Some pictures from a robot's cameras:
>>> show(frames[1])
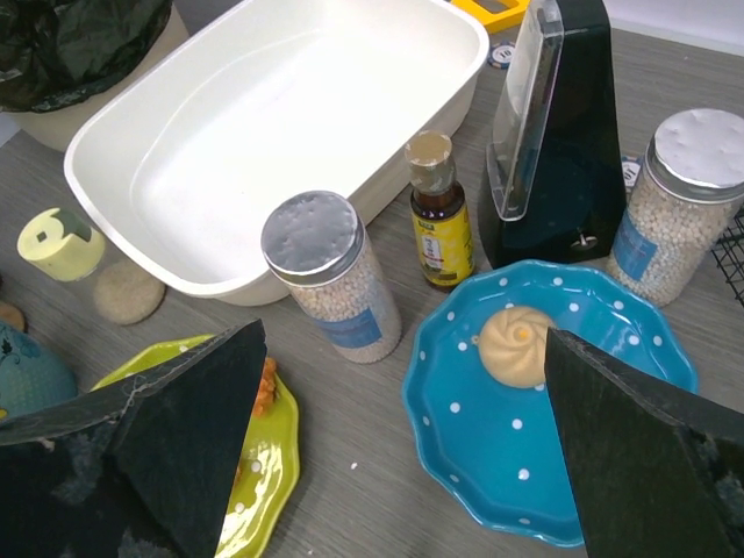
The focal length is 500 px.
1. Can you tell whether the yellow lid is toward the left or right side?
left
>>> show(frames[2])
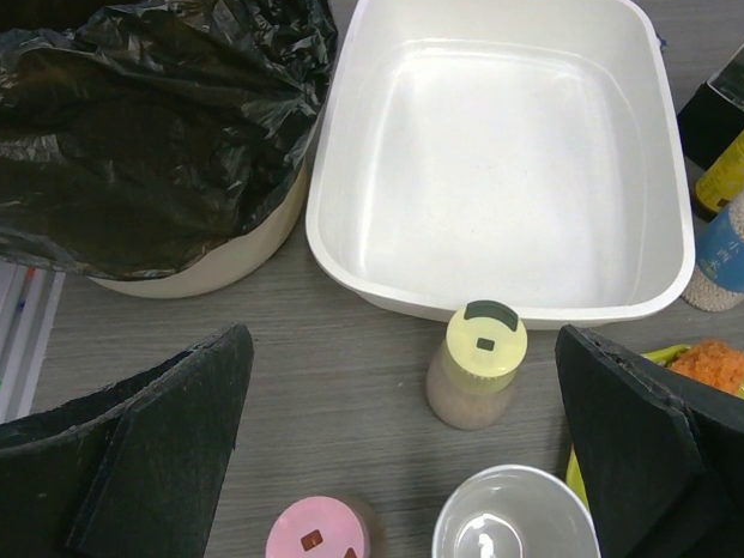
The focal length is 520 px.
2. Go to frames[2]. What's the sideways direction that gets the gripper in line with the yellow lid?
right
